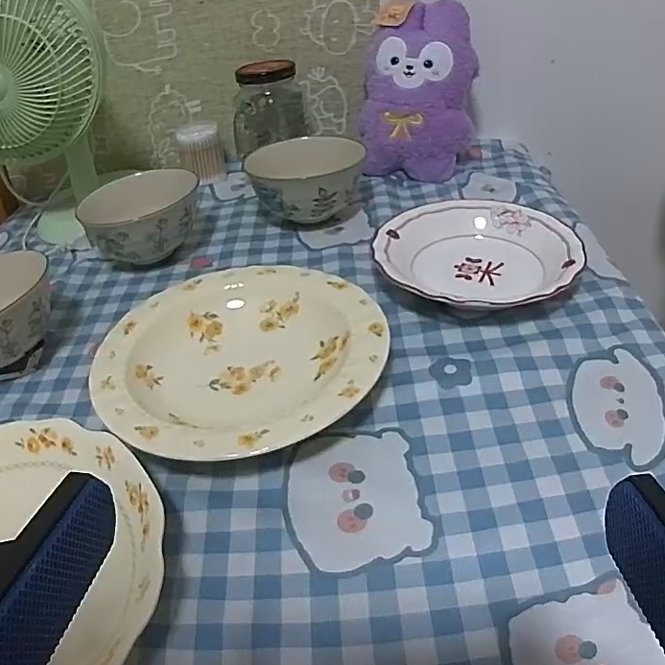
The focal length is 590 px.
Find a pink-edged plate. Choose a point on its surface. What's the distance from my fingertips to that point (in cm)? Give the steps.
Where the fingertips would meet: pixel (364, 473), depth ≈ 12.9 cm
Pink-edged plate: pixel (488, 255), depth ≈ 52.0 cm
Ahead = object depth - fingertip depth = 52.0 - 12.9 = 39.1 cm
Right of the fingertips ≈ 11.4 cm
Down from the fingertips ≈ -8.5 cm
Total distance = √(ahead² + right² + down²) = √(39.1² + 11.4² + (-8.5)²) = 41.6 cm
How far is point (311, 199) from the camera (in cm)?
55.2
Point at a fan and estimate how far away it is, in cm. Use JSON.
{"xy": [14, 48], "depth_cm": 45.6}
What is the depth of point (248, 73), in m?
0.635
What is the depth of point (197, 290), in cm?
46.0
